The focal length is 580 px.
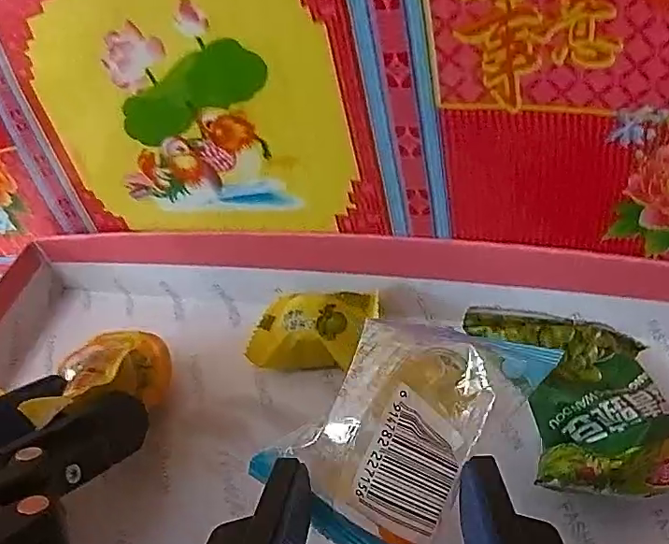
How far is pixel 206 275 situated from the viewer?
8.65 inches

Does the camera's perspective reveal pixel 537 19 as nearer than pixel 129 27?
Yes

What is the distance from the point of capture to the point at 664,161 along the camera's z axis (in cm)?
13.3

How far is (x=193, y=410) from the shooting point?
7.44 inches

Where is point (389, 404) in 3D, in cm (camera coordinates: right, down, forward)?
(1.2, 2.8, 12.1)

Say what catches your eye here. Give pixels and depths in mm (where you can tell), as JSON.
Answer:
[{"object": "green snack bag", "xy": [612, 423], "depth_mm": 123}, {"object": "clear wrapped pastry", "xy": [416, 428]}]

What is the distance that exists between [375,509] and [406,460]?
1.3cm

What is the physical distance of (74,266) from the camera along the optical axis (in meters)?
0.241

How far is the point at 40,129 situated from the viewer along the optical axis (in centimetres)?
19.4

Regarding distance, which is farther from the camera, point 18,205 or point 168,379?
point 18,205

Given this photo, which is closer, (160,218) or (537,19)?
(537,19)

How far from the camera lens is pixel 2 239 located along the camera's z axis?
25.8cm

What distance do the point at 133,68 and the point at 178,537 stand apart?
14.4 centimetres

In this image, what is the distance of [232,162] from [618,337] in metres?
0.129

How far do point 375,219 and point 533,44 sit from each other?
0.077 m

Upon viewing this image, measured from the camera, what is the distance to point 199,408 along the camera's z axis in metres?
0.189

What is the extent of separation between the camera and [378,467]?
0.378ft

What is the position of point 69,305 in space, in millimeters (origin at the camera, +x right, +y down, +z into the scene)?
(-123, 13, 245)
